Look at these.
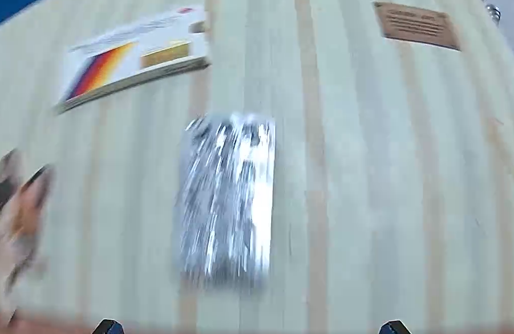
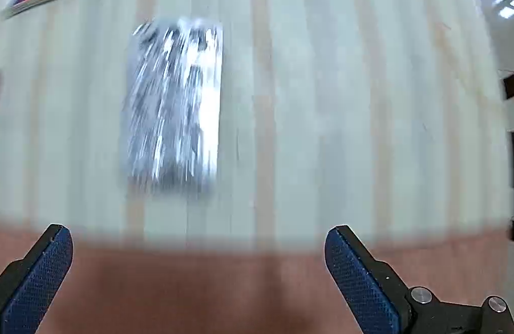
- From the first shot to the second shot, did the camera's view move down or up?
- Down
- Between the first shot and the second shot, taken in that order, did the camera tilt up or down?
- Down
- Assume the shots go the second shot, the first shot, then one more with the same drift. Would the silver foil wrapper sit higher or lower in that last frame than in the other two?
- Lower
